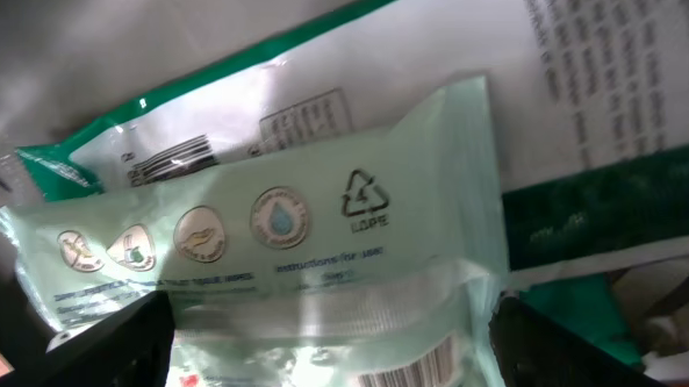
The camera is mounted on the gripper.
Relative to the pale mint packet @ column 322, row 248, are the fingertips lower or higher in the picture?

lower

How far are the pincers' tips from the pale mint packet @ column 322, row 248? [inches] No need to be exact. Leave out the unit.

1

